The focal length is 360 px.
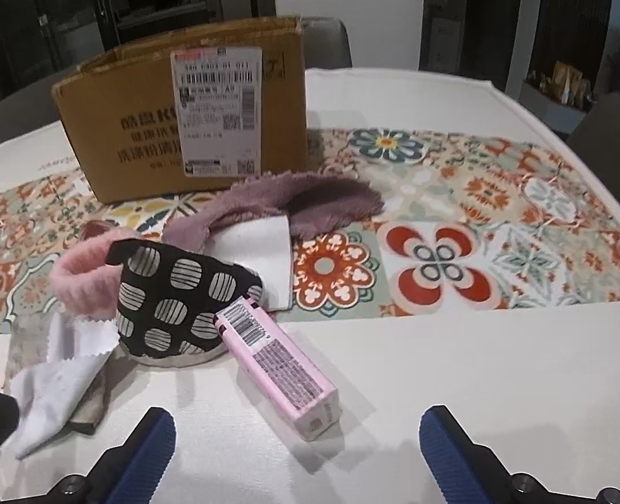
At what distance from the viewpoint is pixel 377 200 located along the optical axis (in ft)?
0.996

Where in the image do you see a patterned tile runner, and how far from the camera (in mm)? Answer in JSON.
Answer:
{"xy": [493, 238], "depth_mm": 289}

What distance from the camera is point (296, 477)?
0.160m

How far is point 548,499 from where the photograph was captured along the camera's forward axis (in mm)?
55

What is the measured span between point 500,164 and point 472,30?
3.279 meters

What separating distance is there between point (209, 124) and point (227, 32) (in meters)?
0.154

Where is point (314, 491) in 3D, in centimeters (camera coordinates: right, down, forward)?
(0.3, 12.3, 15.5)

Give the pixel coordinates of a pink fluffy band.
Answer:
(77, 278)

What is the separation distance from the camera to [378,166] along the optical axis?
14.44 inches

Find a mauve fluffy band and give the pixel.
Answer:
[285,200]

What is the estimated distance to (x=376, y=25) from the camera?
1.229m

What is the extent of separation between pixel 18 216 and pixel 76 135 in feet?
0.649

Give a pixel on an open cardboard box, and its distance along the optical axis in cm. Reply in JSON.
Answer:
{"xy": [152, 117], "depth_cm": 27.6}

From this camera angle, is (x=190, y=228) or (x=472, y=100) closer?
(x=190, y=228)

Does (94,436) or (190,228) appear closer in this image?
(94,436)

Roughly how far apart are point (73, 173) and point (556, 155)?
2.265 feet

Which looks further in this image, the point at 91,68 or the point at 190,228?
the point at 91,68

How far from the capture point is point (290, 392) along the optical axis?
0.475 ft

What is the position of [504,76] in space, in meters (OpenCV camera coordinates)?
(1.531, -1.465, 2.284)

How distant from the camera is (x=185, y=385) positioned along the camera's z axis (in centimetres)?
19.9

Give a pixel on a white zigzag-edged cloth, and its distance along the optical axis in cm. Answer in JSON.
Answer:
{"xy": [60, 385], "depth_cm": 16.9}

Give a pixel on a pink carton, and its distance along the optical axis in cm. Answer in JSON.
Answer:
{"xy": [279, 371], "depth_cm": 15.2}

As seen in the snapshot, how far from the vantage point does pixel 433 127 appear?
0.446 meters
